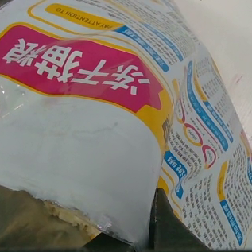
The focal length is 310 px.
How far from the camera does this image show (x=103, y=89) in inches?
5.07

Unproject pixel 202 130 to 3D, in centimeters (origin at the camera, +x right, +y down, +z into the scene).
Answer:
(5.1, 0.3, 20.6)

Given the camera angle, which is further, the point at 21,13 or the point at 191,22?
the point at 191,22

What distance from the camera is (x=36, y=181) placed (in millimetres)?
103

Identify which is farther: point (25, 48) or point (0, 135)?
point (25, 48)

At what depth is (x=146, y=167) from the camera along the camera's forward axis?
0.112 metres

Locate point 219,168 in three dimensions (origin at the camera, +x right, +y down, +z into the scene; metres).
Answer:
(0.065, 0.030, 0.211)

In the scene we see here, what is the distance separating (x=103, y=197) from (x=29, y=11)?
116mm

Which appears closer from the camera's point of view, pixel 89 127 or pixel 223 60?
pixel 89 127

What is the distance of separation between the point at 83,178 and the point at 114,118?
27 millimetres

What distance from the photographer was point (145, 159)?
0.113 meters

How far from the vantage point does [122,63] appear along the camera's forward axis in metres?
0.142

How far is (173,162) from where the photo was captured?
6.66 inches

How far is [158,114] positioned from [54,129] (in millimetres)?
42

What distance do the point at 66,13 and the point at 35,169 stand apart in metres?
0.099

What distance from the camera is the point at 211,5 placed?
0.399 m

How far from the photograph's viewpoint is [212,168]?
0.204 meters
